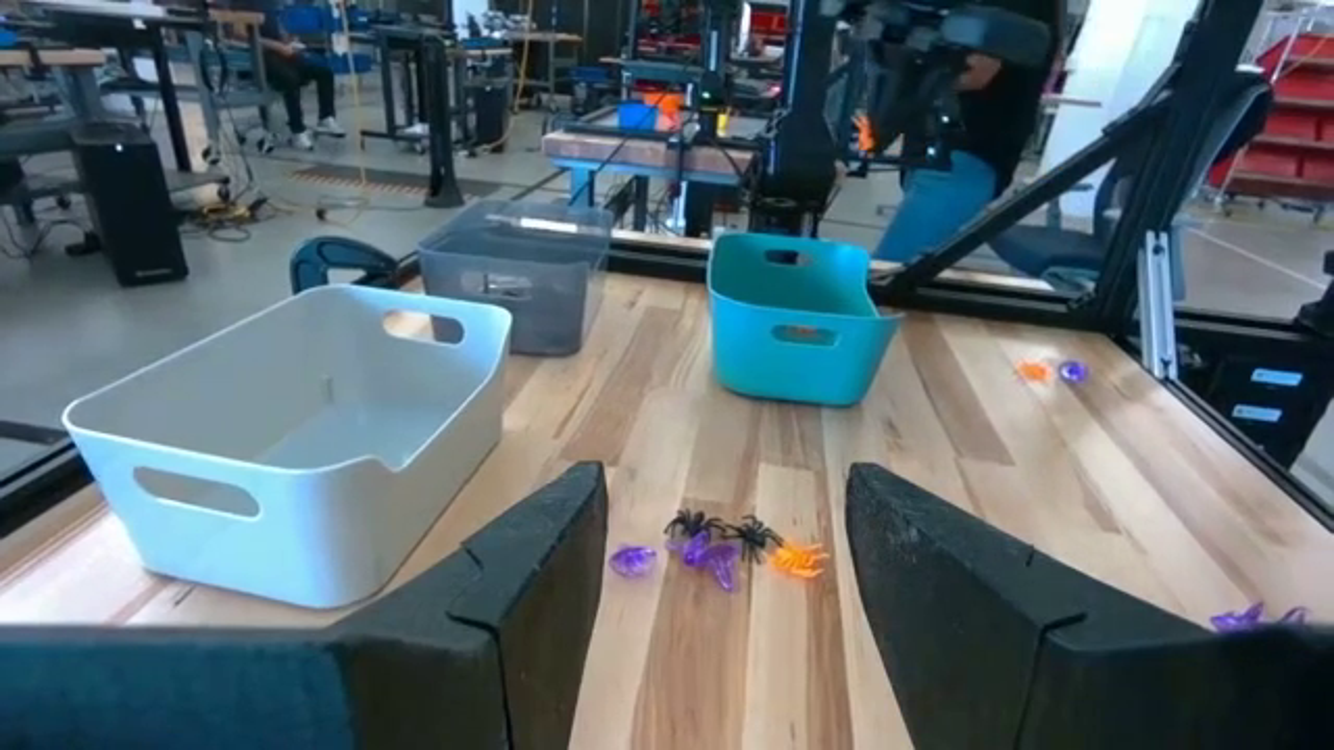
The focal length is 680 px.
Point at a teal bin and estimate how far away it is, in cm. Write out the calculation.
Pixel: (803, 332)
Edge pixels: (714, 311), (895, 330)
Span in the image = √((895 − 714)² + (330 − 311)²) = 182 px
True span ≈ 12.7 cm
Depth = focal length × true span / span in the image = 680 × 12.7 / 182 = 47.5 cm
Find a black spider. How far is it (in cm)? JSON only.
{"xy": [753, 532], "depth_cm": 37.4}
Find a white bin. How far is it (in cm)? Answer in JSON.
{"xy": [284, 448], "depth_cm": 40.6}
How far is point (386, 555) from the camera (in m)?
0.314
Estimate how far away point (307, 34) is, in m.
4.470
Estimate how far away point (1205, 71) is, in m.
0.598
